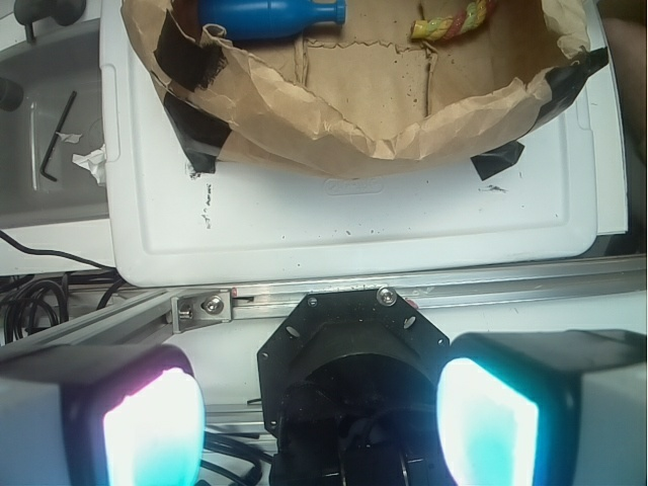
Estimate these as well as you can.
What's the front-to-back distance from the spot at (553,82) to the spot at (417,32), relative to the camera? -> About 11.1 cm.
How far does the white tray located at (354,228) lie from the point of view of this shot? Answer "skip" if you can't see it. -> About 27.5 cm.
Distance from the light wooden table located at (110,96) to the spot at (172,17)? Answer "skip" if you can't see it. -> skip
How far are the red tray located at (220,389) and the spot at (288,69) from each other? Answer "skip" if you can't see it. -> skip
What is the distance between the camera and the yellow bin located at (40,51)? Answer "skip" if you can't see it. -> skip
